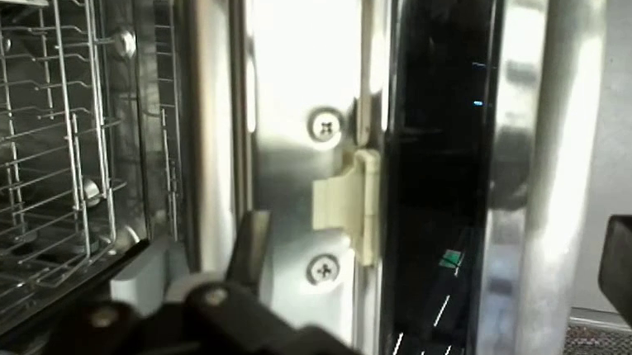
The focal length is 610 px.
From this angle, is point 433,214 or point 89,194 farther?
point 89,194

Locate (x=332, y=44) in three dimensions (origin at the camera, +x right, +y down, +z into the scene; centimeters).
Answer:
(0.5, -3.6, 16.4)

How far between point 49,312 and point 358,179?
616 millimetres

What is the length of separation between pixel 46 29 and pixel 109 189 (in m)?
0.207

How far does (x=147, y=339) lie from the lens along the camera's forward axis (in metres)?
0.110

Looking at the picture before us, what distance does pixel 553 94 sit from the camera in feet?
0.617

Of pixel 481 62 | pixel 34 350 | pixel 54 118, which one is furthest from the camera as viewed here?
pixel 54 118

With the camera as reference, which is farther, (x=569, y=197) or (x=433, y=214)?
(x=569, y=197)

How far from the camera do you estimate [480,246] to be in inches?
6.92

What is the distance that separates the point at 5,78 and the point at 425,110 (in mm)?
742

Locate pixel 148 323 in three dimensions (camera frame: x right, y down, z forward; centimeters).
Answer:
(-3.1, 2.7, 11.3)

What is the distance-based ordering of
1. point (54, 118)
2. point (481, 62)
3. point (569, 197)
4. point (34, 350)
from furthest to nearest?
point (54, 118) → point (34, 350) → point (569, 197) → point (481, 62)

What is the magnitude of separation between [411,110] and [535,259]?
72mm

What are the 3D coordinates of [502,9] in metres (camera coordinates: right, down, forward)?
(0.049, -0.044, 0.159)

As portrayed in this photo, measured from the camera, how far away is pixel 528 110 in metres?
0.173

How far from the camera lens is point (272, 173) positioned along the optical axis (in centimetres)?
17.1

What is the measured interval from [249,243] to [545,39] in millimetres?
101

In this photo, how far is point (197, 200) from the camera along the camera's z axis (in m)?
0.188

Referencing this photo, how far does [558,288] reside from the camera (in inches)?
8.35

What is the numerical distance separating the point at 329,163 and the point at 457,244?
4.4 centimetres

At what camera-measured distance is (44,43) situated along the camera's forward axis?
73.4 centimetres

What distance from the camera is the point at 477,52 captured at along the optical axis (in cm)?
16.1

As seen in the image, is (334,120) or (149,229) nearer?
(334,120)
